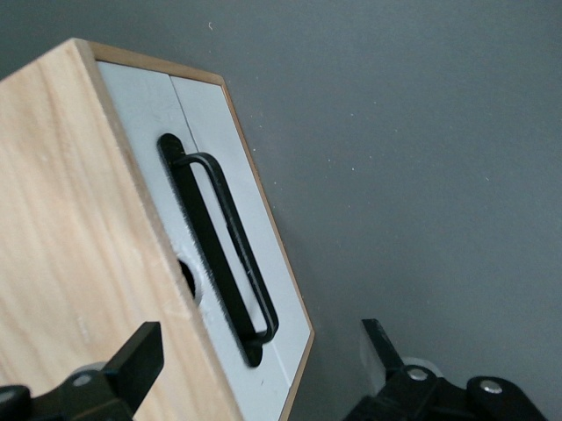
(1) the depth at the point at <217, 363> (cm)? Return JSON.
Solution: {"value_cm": 25}
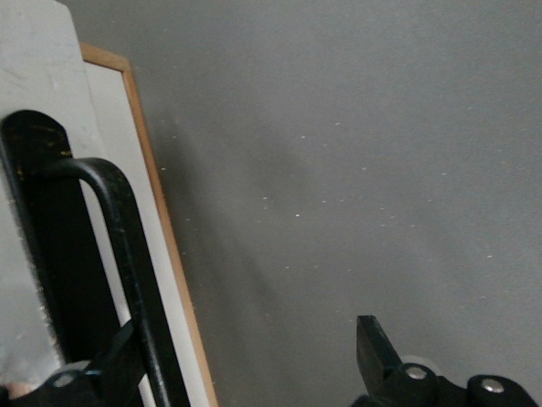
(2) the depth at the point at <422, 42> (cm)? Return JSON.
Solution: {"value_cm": 23}
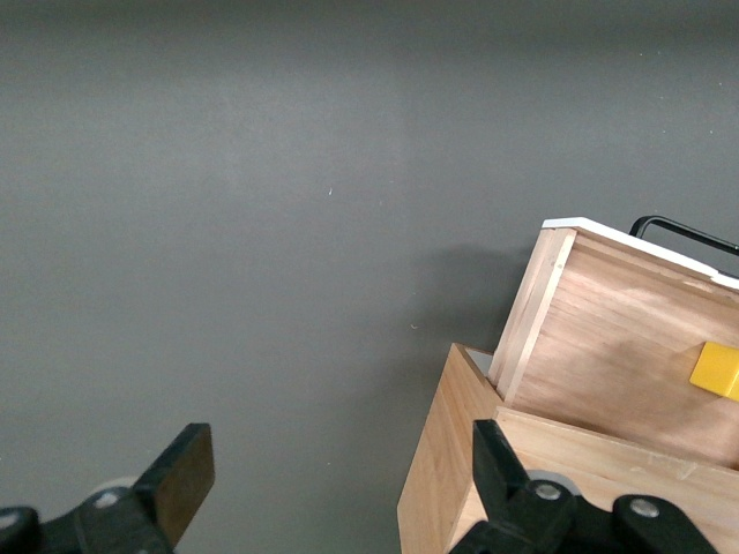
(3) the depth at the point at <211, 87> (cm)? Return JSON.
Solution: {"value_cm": 54}
